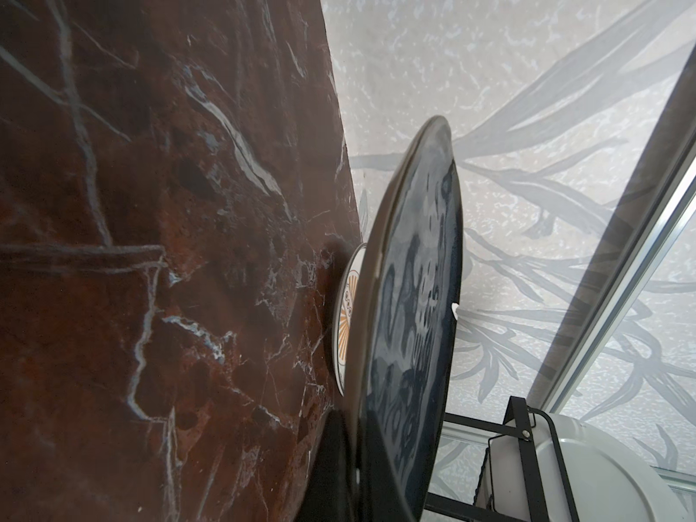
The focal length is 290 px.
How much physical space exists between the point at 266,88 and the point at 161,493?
9.67 inches

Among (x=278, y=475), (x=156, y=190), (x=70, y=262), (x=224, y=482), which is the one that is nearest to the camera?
(x=70, y=262)

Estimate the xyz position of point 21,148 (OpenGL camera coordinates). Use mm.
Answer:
(-108, 35, -101)

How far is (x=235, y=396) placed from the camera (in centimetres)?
20.8

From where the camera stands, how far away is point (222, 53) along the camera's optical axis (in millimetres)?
178

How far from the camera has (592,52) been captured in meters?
0.286

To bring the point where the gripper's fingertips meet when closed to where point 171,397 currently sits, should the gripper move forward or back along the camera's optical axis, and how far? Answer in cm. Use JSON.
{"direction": "forward", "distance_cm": 6.6}

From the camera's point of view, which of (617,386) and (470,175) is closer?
(470,175)

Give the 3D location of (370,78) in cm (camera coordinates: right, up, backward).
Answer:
(2.9, 21.1, -35.9)

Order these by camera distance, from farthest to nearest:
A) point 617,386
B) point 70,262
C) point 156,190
point 617,386, point 156,190, point 70,262

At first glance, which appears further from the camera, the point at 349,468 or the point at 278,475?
the point at 278,475

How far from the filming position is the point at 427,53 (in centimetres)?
32.7

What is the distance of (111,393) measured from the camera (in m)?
0.132

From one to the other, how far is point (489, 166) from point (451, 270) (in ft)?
0.871

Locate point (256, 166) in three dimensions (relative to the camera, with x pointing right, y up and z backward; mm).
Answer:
(-66, 64, -215)

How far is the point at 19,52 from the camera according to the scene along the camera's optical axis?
99 mm

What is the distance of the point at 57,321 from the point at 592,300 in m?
0.633

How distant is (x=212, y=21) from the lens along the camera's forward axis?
0.560 feet

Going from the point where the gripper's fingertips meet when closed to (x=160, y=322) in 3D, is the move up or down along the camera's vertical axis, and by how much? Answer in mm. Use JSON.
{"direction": "up", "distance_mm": 21}

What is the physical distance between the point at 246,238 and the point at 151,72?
0.099 meters

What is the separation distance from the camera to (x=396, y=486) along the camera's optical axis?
63 mm

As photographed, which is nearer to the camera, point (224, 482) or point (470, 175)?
point (224, 482)

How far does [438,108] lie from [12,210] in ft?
1.241

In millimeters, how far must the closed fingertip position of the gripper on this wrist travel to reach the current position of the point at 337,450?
21

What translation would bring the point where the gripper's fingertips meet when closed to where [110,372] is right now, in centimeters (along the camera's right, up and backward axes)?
(-10.5, 0.5, -3.6)

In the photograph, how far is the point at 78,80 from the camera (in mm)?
114

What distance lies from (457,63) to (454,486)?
3.145 ft
